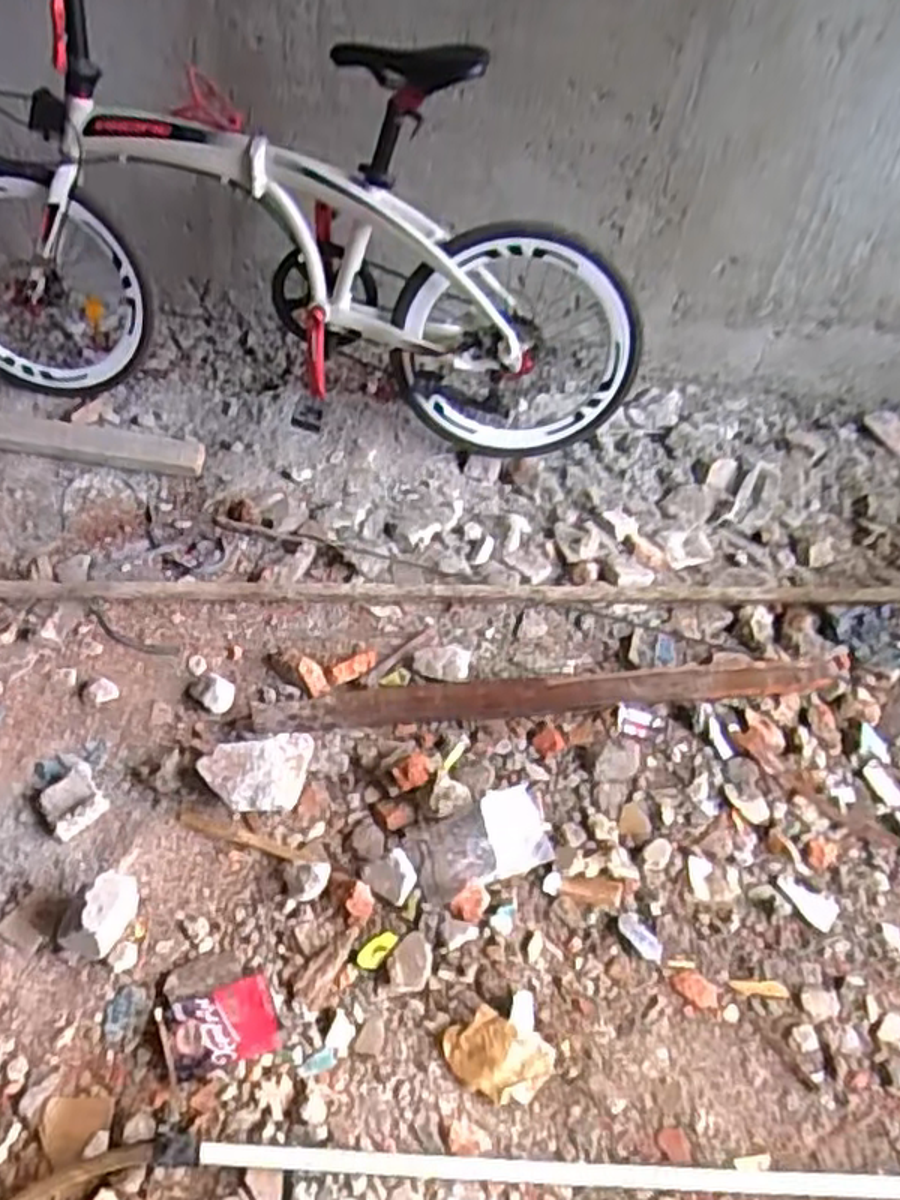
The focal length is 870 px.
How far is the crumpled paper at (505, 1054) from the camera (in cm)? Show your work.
Edges: (446, 1029), (546, 1084)
Real size ≈ 14.6 cm
Size in pixels = √((546 − 446)² + (1084 − 1029)²) = 114 px
Distance from the camera = focal length × real size / size in pixels = 870 × 14.6 / 114 = 111.4 cm
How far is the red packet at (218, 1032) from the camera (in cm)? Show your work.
Edges: (162, 1044), (276, 1010)
Real size ≈ 15.6 cm
Size in pixels = √((276 − 162)² + (1044 − 1010)²) = 119 px
Distance from the camera = focal length × real size / size in pixels = 870 × 15.6 / 119 = 114.1 cm
